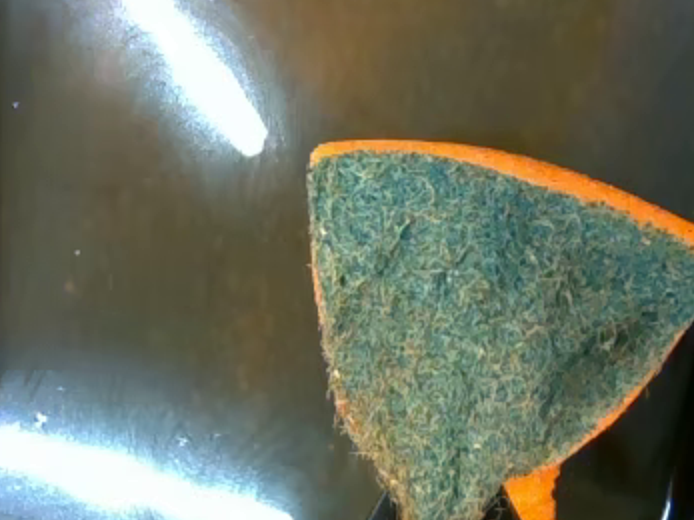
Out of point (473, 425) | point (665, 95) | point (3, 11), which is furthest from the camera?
point (3, 11)

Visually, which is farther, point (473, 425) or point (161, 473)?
point (161, 473)

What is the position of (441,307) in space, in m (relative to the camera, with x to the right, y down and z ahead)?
(0.012, 0.006, 0.079)

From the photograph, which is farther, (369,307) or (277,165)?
(277,165)

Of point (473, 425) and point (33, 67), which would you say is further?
point (33, 67)

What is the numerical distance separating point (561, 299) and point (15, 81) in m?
0.127

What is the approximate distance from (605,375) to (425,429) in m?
0.024

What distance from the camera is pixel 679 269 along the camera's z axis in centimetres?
7.8

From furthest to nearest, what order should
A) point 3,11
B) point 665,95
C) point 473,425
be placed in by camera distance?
point 3,11, point 665,95, point 473,425

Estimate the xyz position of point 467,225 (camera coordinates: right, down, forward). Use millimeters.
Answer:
(15, -4, 80)

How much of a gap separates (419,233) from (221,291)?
0.077 meters

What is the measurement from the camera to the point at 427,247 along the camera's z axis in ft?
0.265

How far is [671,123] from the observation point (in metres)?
0.127

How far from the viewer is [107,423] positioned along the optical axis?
157 millimetres

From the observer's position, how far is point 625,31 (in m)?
0.127

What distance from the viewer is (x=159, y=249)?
0.491ft

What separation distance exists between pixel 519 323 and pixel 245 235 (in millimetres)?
82

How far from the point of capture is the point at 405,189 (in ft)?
0.273

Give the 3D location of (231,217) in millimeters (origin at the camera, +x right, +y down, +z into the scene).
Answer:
(-24, -9, 146)

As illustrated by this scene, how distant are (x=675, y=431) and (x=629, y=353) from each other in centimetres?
7.0

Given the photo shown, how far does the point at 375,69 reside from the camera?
137mm

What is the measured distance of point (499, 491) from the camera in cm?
7.6

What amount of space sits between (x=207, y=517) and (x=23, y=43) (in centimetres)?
11.1
